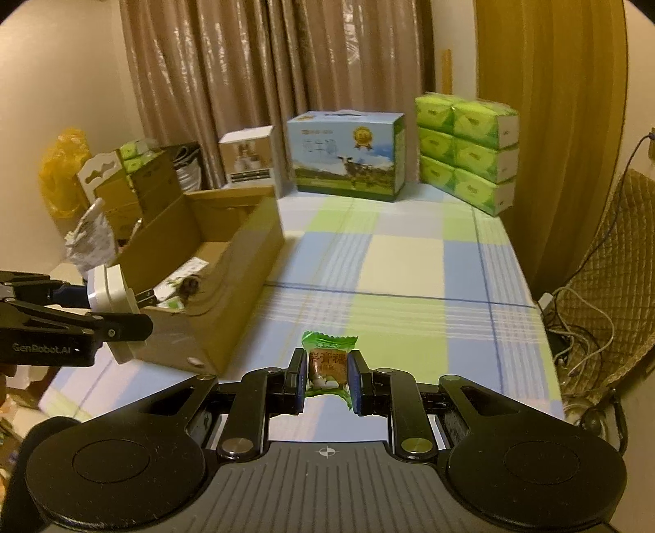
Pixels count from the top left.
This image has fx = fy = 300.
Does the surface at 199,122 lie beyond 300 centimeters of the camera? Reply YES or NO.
NO.

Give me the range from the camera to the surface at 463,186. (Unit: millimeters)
From the viewpoint of this photo, the surface at 463,186 is 674 millimeters away.

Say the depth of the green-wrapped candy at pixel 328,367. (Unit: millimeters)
From the viewpoint of this photo, the green-wrapped candy at pixel 328,367 is 130 millimeters away.

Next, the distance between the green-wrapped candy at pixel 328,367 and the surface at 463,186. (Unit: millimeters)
Straight-line distance, the green-wrapped candy at pixel 328,367 to the surface at 463,186: 696 millimeters.

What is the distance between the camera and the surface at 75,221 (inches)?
Measured from the camera, the surface at 75,221 is 49.6 inches away.

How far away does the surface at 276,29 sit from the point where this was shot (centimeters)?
The distance between the lens and the surface at 276,29 is 113.9 centimeters.

